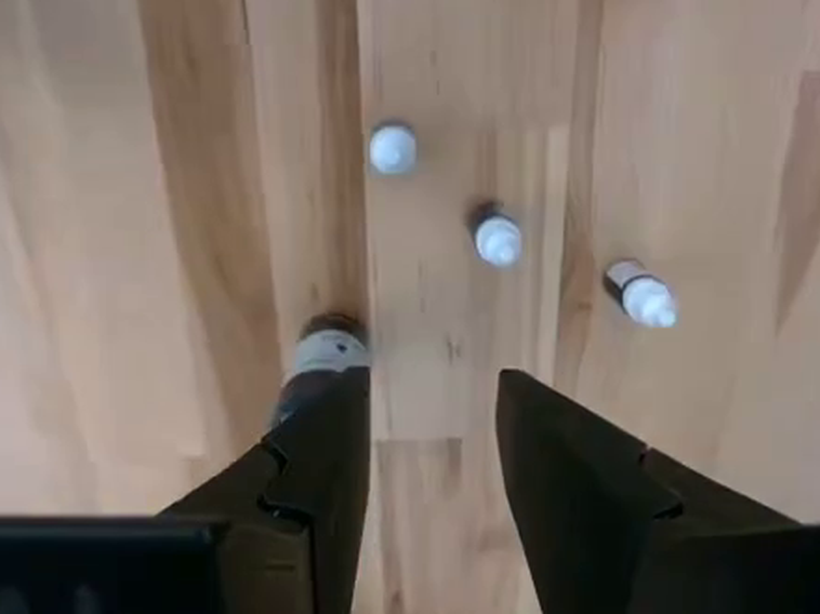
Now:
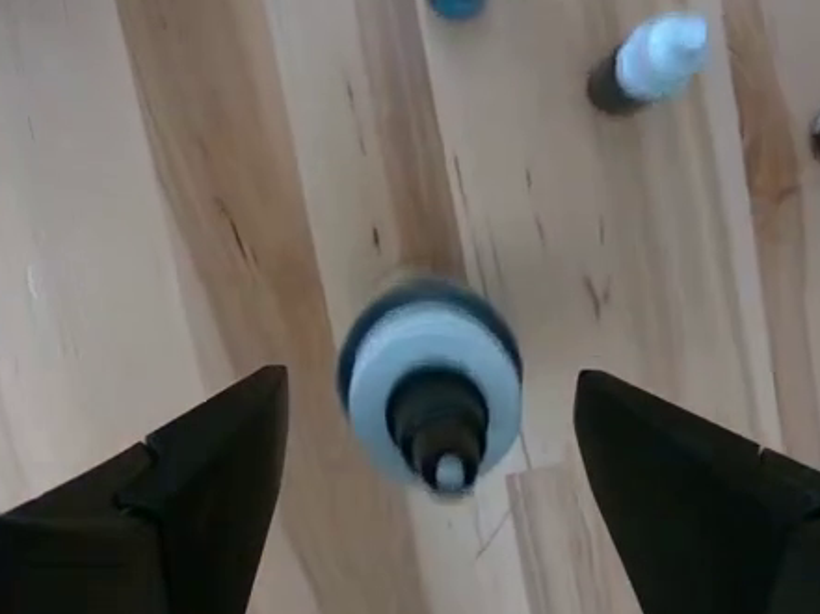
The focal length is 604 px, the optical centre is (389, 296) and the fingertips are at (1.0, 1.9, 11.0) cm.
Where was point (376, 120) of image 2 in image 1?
[325, 224]
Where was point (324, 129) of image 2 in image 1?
[290, 222]
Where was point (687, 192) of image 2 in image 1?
[520, 296]
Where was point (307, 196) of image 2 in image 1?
[273, 261]
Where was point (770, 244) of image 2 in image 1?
[566, 334]
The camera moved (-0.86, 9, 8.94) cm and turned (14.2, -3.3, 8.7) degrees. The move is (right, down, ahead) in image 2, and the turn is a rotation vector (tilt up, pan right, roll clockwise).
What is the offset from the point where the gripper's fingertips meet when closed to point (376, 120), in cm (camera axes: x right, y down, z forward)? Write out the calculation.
In image 1: (325, 224)
Lens distortion: small
Without the rotation = (325, 224) rotated by (-14.2, 3.3, -8.7) degrees = (361, 382)
Shift in y = 382 − 120 = 262 px
Pixels from centre = 382 − 296 = 86 px
Depth = (focal length × move down − pixels from centre × move ahead) ÷ shift = (604 × 9 − 86 × 8.94) ÷ 262 = (5436 − 768.84) ÷ 262 = 4667.16 ÷ 262 = 17.8 cm
Right of the camera = (x − centre x) × depth ÷ focal length = (376 − 389) × 17.8 ÷ 604 = -0.4 cm
Down from the camera = (y − centre y) × depth ÷ focal length = (120 − 296) × 17.8 ÷ 604 = -5.2 cm
From the fingertips = (right, down, depth) − fingertips = (-0.4, -5.2, 17.8) − (1.0, 1.9, 11.0) = (-1.4, -7.1, 6.8) cm
If I closed now, would that point be between the fingertips? no
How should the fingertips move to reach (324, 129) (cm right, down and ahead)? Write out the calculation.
In image 1: (290, 222)
Lens distortion: small
Without the rotation = (290, 222) rotated by (-14.2, 3.3, -8.7) degrees = (327, 385)
Shift in y = 385 − 129 = 256 px
Pixels from centre = 385 − 296 = 89 px
Depth = (focal length × move down − pixels from centre × move ahead) ÷ shift = (604 × 9 − 89 × 8.94) ÷ 256 = (5436 − 795.66) ÷ 256 = 4640.34 ÷ 256 = 18.1 cm
Right of the camera = (x − centre x) × depth ÷ focal length = (324 − 389) × 18.1 ÷ 604 = -1.9 cm
Down from the camera = (y − centre y) × depth ÷ focal length = (129 − 296) × 18.1 ÷ 604 = -5.0 cm
From the fingertips = (right, down, depth) − fingertips = (-1.9, -5.0, 18.1) − (1.0, 1.9, 11.0) = (-2.9, -6.9, 7.1) cm
If I closed now, would that point be between the fingertips? no
